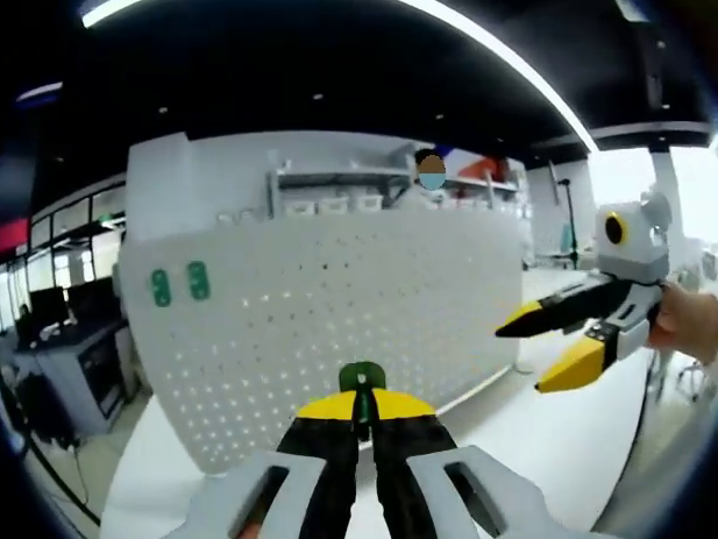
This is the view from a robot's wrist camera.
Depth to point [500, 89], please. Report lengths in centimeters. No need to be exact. Close to 210 centimeters.
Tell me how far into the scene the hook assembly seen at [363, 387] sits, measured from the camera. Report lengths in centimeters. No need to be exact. Around 12 centimeters.
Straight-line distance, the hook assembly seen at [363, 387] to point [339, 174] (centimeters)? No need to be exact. About 246 centimeters.
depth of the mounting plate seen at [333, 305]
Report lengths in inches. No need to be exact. 12 inches, roughly.
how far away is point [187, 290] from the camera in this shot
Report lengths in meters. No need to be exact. The depth is 0.23 meters.
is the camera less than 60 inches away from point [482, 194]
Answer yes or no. no
